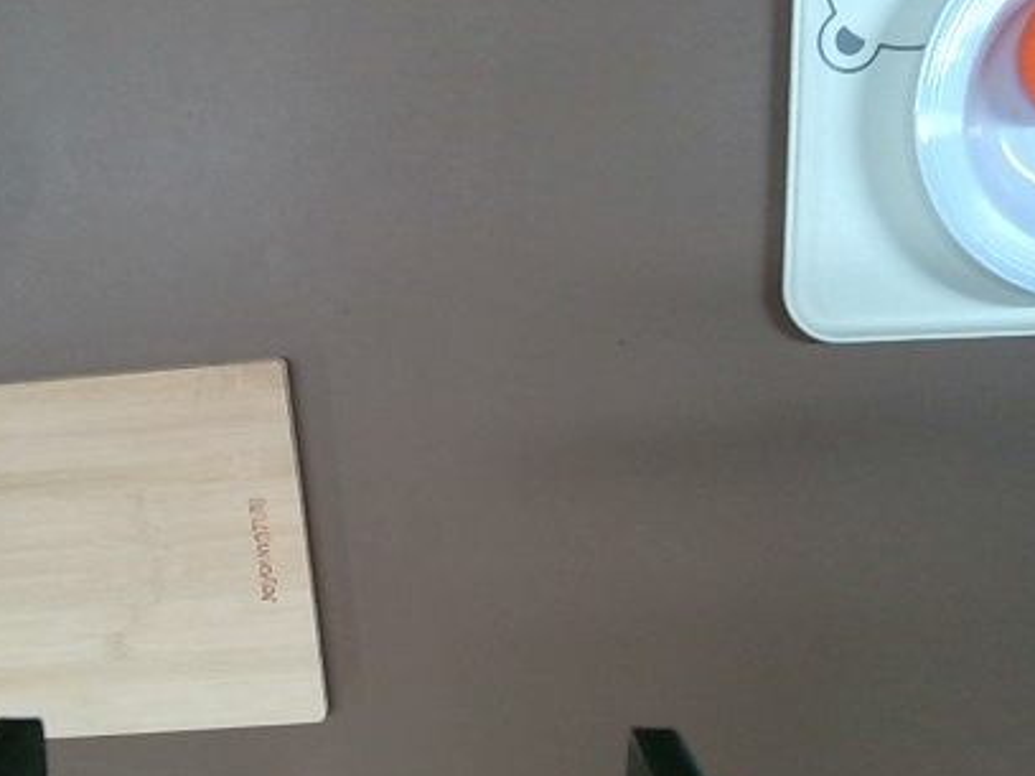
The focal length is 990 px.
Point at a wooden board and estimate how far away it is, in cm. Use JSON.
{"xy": [100, 538], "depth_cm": 62.1}
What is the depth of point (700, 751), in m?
0.65
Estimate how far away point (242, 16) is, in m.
0.57
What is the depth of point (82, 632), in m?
0.64
